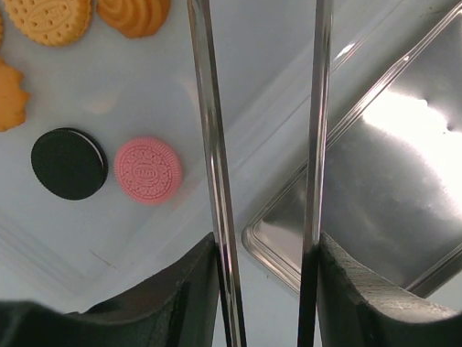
Which half of the picture (right or left) would you mask so that the tray seen at x=444, y=158 disappears?
A) left
B) right
B)

Pushing the round pink embossed cookie seen at x=146, y=165 in a straight line until it touches the round black sandwich cookie seen at x=69, y=162: which way does the round pink embossed cookie seen at x=146, y=165 travel in the camera's view, right or left?
A) left
B) right
A)

Which of the round black sandwich cookie seen at x=69, y=162 or the round pink embossed cookie seen at x=146, y=165 would come nearer the other if slid leftward in the camera's view?
A) the round black sandwich cookie
B) the round pink embossed cookie
B)

